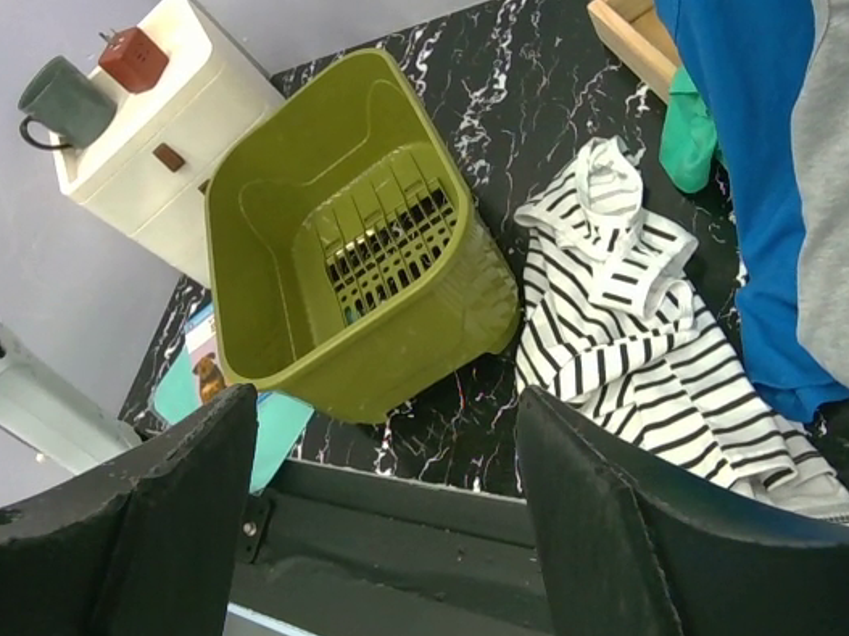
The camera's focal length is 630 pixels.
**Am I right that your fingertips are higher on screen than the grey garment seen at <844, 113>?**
No.

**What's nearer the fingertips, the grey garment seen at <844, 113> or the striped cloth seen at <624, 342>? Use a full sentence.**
The fingertips lie closer to one of the grey garment seen at <844, 113> and the striped cloth seen at <624, 342>: the grey garment.

